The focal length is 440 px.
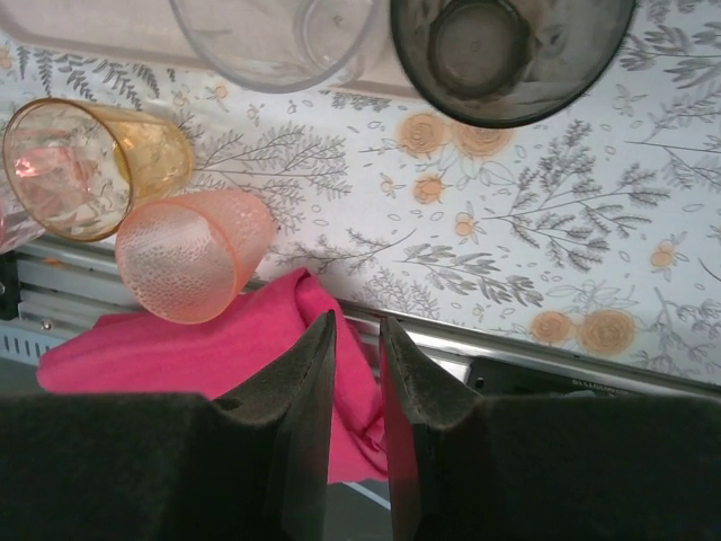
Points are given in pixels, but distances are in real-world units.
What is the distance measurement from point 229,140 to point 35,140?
0.393ft

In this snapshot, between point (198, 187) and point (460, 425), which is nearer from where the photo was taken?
point (460, 425)

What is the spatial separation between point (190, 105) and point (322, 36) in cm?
11.0

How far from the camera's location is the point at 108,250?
37.7 centimetres

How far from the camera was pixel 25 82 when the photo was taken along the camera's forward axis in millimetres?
337

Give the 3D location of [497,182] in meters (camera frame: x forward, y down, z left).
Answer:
(0.309, -0.060, -0.094)

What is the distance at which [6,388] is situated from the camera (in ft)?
1.48

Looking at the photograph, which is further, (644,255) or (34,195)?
(644,255)

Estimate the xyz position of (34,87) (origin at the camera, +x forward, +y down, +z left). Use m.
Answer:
(0.337, -0.139, 0.252)

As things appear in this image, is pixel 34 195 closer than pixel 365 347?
Yes

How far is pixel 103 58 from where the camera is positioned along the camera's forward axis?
0.32 meters

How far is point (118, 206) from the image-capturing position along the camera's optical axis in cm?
36.0

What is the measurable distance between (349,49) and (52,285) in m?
0.38

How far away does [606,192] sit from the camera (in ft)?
0.98

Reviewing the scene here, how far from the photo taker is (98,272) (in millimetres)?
388

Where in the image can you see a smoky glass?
(513, 51)

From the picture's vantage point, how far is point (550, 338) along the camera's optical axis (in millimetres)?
342

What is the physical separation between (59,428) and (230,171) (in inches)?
12.74
